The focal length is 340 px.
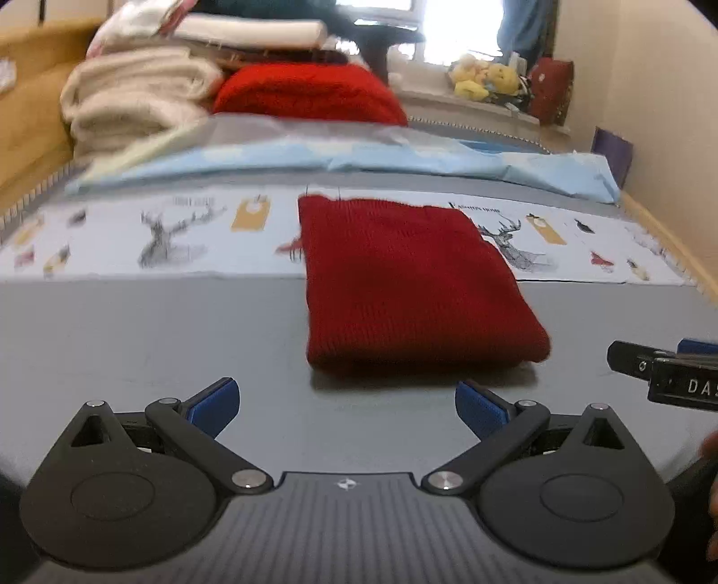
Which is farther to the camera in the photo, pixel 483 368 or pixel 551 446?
pixel 483 368

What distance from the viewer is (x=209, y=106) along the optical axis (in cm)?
83.2

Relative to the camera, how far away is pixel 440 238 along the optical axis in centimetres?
38.4

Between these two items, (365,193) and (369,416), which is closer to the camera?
(369,416)

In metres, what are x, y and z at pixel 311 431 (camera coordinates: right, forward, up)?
(-0.036, 0.290, -0.119)

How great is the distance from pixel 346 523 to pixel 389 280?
289mm

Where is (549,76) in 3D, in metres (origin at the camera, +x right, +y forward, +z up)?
(0.967, 1.133, 1.086)

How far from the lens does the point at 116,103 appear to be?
70.0 centimetres

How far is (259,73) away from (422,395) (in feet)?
3.003

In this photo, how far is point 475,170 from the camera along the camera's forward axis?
816 mm

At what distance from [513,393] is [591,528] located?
0.324m

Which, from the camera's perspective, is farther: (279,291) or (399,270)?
(279,291)

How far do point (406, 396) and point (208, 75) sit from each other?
99.8 cm

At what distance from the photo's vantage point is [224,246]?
503mm

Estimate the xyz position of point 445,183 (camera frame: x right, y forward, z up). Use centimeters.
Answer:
(23.3, 76.0, 28.4)

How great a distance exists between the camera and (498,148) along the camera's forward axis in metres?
1.030

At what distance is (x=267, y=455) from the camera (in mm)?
268

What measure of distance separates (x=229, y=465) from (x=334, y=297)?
0.867ft

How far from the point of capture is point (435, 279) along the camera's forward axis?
0.334 metres

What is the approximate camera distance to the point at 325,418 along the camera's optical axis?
302 millimetres

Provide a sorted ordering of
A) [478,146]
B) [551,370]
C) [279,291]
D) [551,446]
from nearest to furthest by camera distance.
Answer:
[551,446]
[551,370]
[279,291]
[478,146]

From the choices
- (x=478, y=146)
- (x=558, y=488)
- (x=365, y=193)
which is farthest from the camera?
(x=478, y=146)

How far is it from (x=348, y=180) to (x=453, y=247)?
1.416ft
